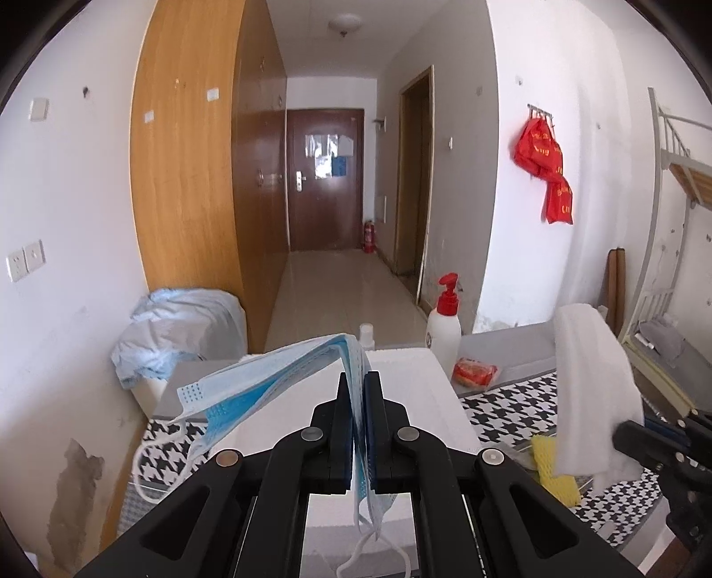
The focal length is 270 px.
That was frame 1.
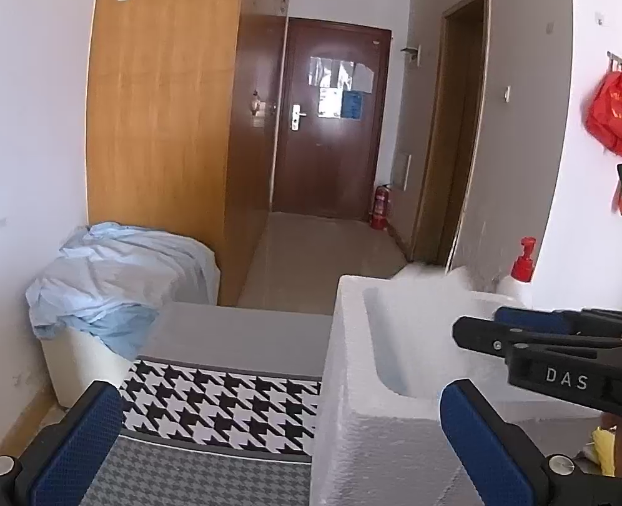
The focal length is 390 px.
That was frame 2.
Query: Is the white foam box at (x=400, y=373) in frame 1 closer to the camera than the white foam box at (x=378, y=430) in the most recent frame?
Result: no
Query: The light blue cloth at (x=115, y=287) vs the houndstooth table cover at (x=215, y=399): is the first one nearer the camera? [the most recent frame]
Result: no
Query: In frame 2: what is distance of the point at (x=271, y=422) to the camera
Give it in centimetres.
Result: 36.8
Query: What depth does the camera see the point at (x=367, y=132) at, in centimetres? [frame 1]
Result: 315.3
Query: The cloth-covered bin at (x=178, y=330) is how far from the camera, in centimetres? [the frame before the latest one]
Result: 97.3
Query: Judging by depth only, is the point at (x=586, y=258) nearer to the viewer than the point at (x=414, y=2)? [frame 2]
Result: yes
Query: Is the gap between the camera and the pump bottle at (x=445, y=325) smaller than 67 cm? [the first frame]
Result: yes
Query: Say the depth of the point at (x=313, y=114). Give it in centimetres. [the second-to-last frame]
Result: 292.6
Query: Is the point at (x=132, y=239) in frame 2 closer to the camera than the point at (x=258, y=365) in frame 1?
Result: no
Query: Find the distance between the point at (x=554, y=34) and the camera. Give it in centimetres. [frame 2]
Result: 119.8
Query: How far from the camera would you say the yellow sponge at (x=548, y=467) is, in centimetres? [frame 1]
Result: 23.9
